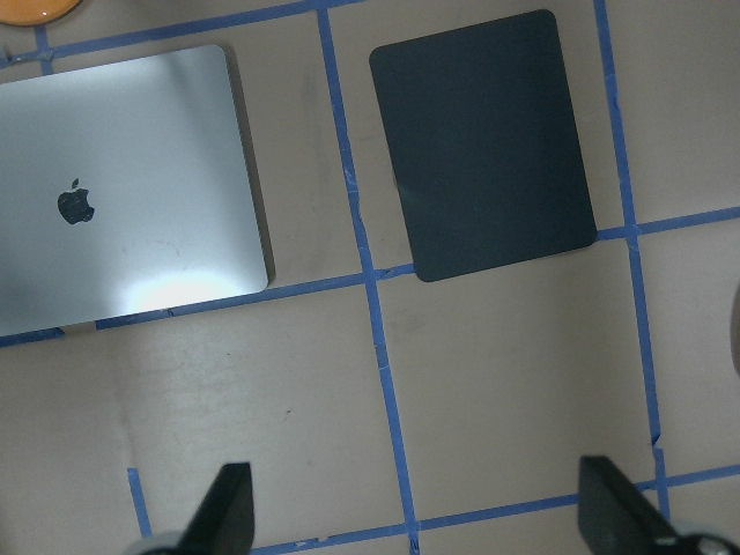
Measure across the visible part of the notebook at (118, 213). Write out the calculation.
Physical size: about 21.5 cm
Edge pixels: (91, 68), (137, 312)
Size in pixels = sqrt((137 - 91)^2 + (312 - 68)^2) = 248 px
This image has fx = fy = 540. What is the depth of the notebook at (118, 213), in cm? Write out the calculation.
Distance = focal length * physical size / size in pixels = 540 * 21.5 / 248 = 46.8 cm
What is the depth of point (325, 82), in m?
0.466
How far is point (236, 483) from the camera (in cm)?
13.2
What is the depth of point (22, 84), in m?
0.461
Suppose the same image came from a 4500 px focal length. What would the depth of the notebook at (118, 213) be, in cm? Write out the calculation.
Distance = focal length * physical size / size in pixels = 4500 * 21.5 / 248 = 390.1 cm
